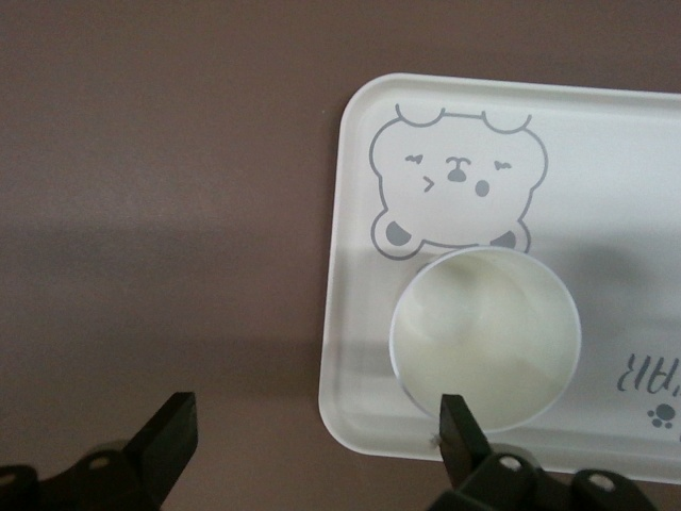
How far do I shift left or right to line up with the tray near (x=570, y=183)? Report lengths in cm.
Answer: 14.4 cm to the right
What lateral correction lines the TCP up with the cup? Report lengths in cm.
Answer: 9.6 cm to the right
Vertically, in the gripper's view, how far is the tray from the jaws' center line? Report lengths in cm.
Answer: 10.0 cm up
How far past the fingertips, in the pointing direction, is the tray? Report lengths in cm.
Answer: 8.6 cm
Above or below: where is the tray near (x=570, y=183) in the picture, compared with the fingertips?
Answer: Above
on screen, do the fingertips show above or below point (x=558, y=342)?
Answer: Below
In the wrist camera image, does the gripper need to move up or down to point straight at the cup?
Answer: Up
